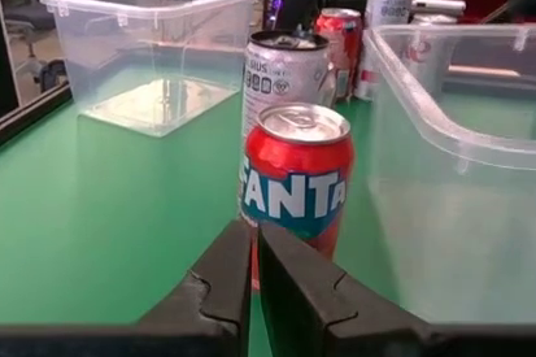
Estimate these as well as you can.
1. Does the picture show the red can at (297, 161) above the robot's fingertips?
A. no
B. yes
B
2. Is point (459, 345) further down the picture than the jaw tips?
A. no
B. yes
B
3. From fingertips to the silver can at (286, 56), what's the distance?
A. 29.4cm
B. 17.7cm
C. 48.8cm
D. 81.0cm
B
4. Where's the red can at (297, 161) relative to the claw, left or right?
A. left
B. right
B
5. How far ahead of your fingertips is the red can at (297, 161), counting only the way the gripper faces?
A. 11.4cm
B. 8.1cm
A
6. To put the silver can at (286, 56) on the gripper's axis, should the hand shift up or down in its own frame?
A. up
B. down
A
